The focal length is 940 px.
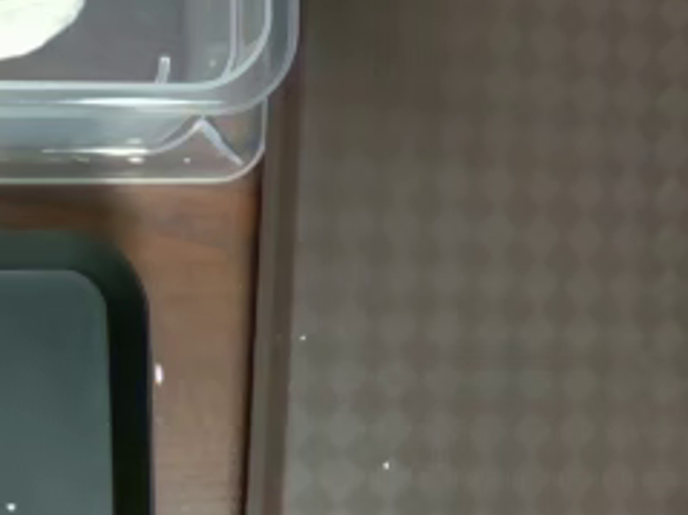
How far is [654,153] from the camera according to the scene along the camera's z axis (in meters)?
0.361

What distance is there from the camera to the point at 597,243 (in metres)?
0.352

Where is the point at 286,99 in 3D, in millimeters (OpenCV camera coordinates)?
(-20, -54, 321)

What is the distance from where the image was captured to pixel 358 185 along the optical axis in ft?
1.071

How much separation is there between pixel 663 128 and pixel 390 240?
117 mm

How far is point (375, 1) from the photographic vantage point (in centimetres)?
33.3

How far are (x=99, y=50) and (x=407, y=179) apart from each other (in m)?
0.113

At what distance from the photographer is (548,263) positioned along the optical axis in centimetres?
34.5

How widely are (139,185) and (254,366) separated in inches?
2.80

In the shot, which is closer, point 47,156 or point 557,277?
point 47,156

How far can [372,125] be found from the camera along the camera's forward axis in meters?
0.330

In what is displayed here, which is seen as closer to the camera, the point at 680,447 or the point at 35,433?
the point at 35,433

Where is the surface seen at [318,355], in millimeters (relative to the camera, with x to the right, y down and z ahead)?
(-9, 33, 318)

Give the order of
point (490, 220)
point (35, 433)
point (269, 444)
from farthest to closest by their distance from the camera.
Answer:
point (490, 220) > point (269, 444) > point (35, 433)

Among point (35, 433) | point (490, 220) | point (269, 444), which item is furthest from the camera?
point (490, 220)

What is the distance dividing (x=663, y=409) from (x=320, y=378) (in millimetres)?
133

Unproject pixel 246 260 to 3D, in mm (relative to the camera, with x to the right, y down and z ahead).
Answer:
(-33, 1, 314)

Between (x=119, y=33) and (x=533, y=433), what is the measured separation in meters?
0.199

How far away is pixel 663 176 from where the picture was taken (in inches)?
14.22

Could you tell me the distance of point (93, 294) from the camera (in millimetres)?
298

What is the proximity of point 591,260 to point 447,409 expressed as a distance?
7.8 cm

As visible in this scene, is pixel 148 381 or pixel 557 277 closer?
pixel 148 381

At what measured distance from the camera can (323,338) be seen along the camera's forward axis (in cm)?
31.9
